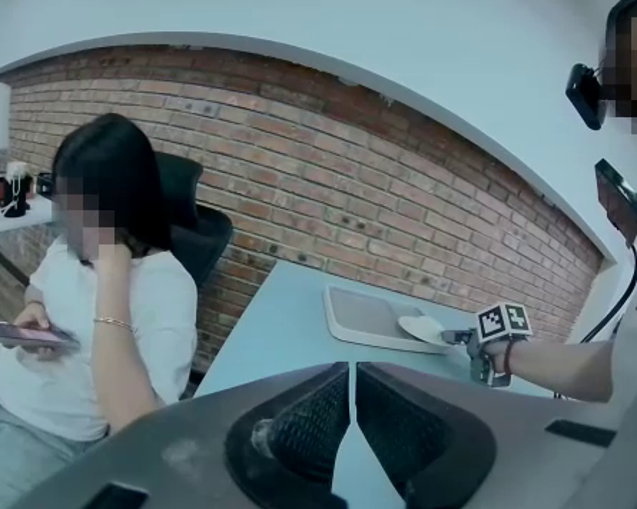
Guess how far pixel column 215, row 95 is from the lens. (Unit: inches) 25.9
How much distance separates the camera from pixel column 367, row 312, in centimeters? 53.0
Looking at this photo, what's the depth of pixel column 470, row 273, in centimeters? 82.6
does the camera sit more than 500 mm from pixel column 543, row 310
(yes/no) yes
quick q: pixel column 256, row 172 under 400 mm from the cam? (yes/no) no
